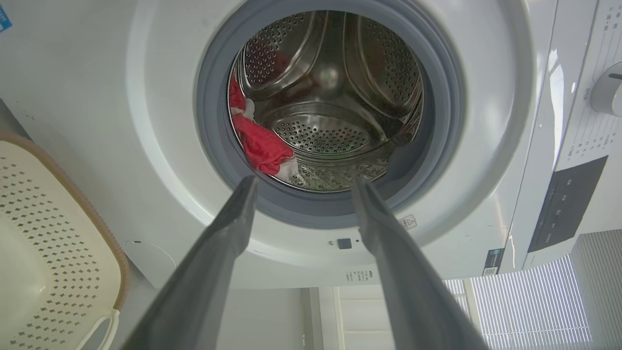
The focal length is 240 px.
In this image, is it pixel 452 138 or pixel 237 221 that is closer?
pixel 237 221

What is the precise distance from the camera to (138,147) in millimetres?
340

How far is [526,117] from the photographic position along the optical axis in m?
0.27

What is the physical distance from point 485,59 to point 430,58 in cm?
6.1

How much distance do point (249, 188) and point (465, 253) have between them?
41.3 centimetres

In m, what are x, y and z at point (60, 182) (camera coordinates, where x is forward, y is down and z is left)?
(0.302, 0.018, 0.329)

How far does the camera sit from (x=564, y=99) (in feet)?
0.84

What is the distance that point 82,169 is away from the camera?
0.38 meters

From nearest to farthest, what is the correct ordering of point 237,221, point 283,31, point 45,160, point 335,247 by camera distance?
point 237,221, point 45,160, point 335,247, point 283,31

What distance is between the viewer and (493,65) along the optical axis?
0.26 metres

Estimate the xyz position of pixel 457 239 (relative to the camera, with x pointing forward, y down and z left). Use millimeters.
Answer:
(366, 110, -230)

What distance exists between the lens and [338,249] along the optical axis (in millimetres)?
429

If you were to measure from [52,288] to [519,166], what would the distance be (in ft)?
2.35

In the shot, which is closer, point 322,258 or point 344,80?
point 322,258

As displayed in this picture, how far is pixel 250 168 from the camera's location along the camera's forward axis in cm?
42.4

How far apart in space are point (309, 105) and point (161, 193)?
1.487ft

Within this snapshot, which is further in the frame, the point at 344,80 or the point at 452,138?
the point at 344,80

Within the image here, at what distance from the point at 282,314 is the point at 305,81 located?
1.21 m

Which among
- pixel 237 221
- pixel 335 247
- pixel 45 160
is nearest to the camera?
pixel 237 221

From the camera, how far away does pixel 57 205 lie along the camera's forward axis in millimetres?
319

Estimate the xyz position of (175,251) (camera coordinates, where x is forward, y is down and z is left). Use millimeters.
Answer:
(455, 158, 257)

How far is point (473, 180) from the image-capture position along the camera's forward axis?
32.8 cm

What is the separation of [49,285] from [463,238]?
2.168ft
